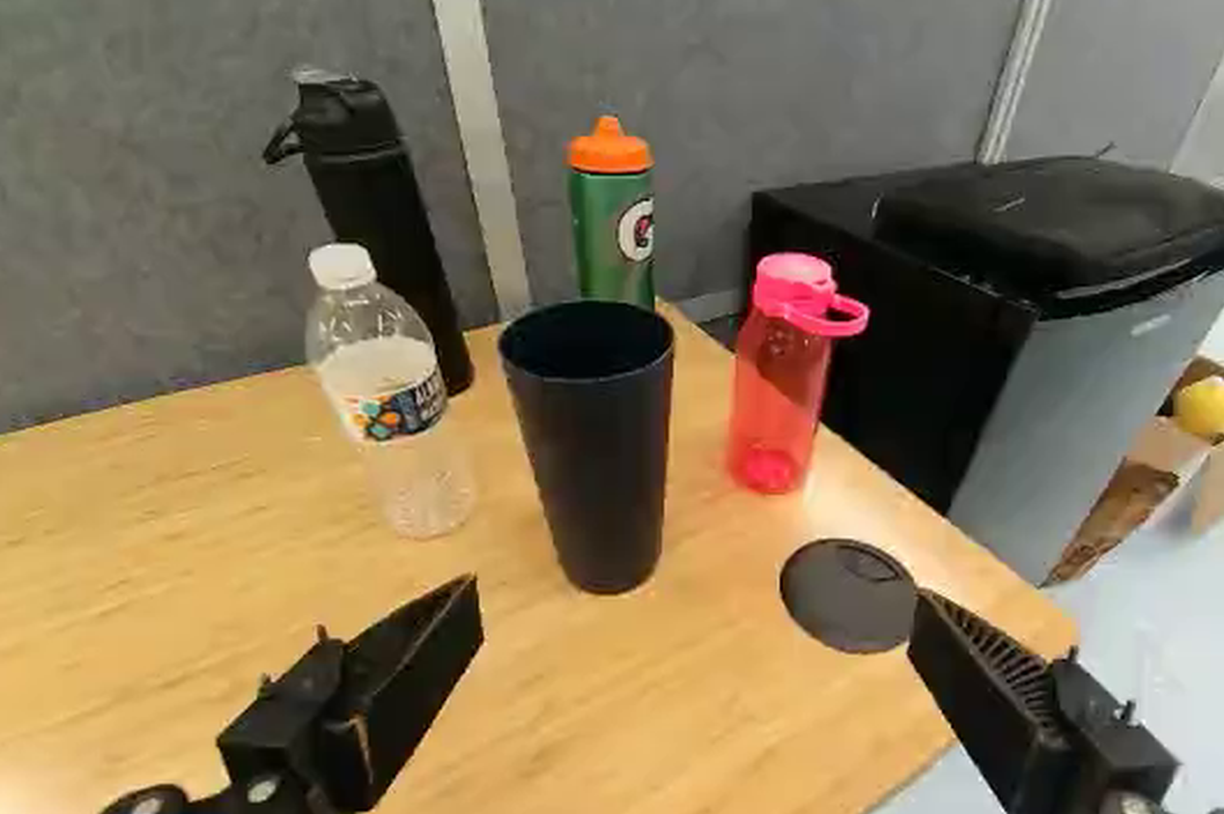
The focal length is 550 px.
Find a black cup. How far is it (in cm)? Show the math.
Position in the image: (588, 364)
Edges: (586, 301), (586, 590)
Size in pixels = 590 - 301 = 289 px
Actual size ≈ 17.7 cm
Depth = focal length × actual size / size in pixels = 550 × 17.7 / 289 = 33.7 cm
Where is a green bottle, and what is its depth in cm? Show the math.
Position in the image: (609, 160)
Edges: (572, 213), (650, 210)
Size in pixels = √((650 - 572)² + (213 - 210)²) = 78 px
Actual size ≈ 6.8 cm
Depth = focal length × actual size / size in pixels = 550 × 6.8 / 78 = 47.9 cm
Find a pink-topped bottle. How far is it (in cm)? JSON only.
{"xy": [799, 313], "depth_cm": 33.6}
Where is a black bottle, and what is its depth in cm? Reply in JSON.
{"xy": [341, 128], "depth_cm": 37.9}
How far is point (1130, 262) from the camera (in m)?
0.485
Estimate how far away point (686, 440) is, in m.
0.482
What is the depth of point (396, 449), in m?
0.337
